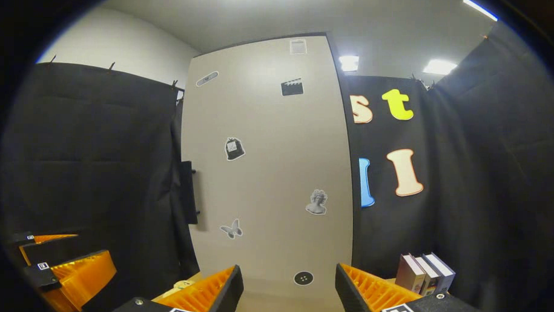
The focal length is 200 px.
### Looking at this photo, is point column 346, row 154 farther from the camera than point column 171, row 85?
no

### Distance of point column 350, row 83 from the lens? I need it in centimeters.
The image puts point column 350, row 83 at a depth of 125.9 cm.

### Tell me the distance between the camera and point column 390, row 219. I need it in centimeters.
The camera sees point column 390, row 219 at a depth of 87.4 cm.

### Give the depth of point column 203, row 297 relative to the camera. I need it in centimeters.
Measured from the camera, point column 203, row 297 is 8.0 cm away.

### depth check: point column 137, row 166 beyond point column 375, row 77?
no

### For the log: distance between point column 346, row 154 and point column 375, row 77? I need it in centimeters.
distance from point column 346, row 154 to point column 375, row 77 is roughly 129.6 cm

